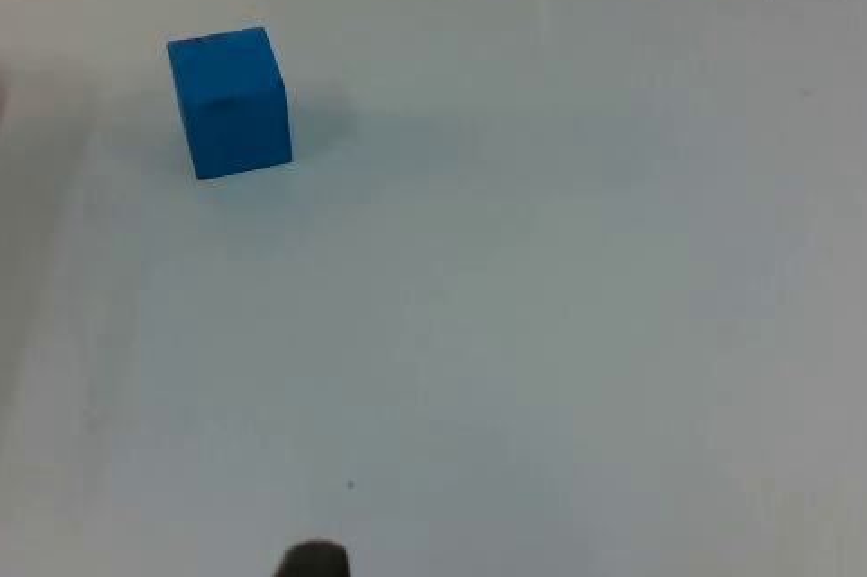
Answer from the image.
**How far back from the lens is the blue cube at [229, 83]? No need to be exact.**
About 53 cm

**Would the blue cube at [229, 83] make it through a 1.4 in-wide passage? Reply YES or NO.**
NO

